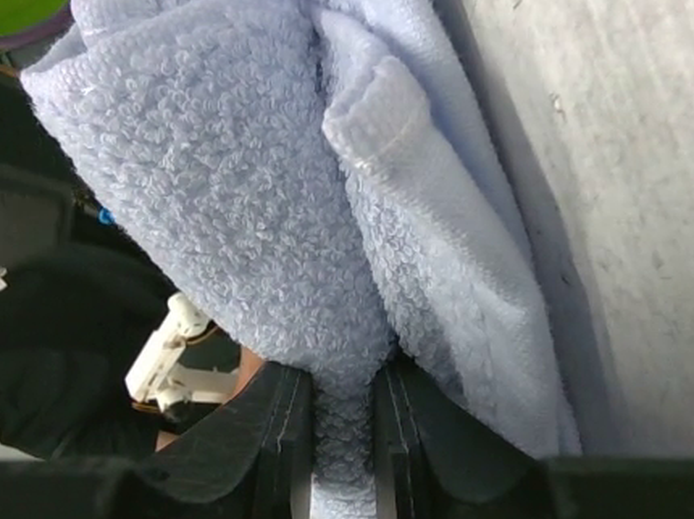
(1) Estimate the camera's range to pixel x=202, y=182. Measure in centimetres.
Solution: It's about 10.4 centimetres away.
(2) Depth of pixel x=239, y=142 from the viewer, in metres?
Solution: Pixel x=239, y=142 sits about 0.103 metres away.
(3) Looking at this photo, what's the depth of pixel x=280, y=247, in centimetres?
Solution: Close to 11.2 centimetres.
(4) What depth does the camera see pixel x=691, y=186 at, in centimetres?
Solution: Estimated at 5.0 centimetres.
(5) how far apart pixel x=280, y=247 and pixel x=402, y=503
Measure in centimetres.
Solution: My estimate is 5.9 centimetres.
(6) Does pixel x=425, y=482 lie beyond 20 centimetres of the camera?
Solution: no
